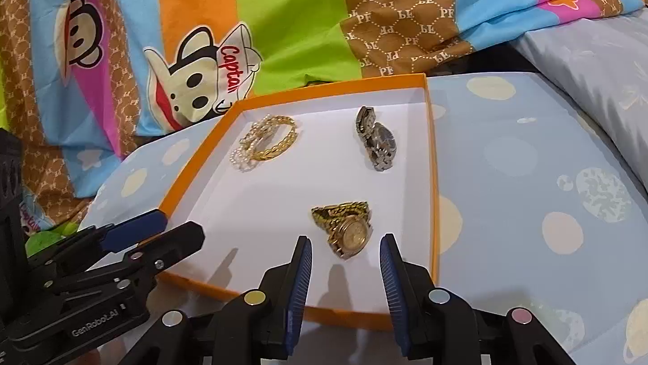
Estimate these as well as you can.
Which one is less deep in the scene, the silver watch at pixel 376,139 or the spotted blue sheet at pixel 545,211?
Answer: The spotted blue sheet is closest.
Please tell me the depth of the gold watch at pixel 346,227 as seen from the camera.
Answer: 6.3 inches from the camera.
